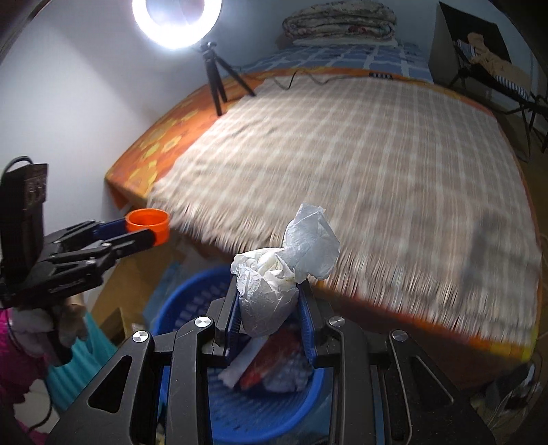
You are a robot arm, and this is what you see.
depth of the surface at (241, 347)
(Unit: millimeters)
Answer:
Around 409 millimeters.
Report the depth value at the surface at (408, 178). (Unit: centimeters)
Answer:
Around 21.6 centimeters.
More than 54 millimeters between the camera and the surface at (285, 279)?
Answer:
Yes.
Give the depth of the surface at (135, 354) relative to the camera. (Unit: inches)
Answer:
Around 2.0 inches.
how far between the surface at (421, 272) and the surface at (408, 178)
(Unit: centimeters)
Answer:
Around 12.0 centimeters.
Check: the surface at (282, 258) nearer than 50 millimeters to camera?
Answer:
No.
